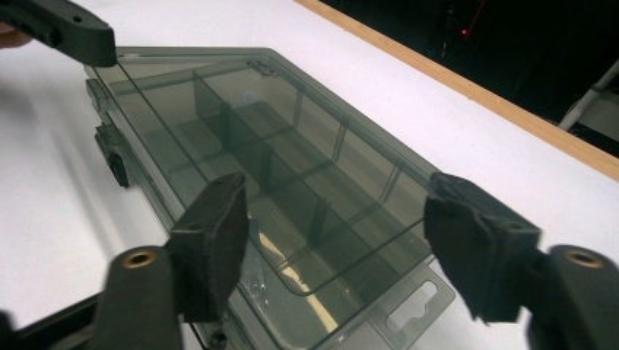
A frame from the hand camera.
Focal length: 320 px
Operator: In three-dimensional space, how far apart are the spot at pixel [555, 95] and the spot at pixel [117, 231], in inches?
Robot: 73.1 inches
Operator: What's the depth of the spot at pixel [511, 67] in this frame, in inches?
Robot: 55.6 inches
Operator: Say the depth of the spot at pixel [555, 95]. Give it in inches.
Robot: 58.1 inches
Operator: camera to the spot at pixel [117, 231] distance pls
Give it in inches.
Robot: 6.8 inches
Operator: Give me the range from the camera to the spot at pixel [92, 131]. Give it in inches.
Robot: 8.9 inches
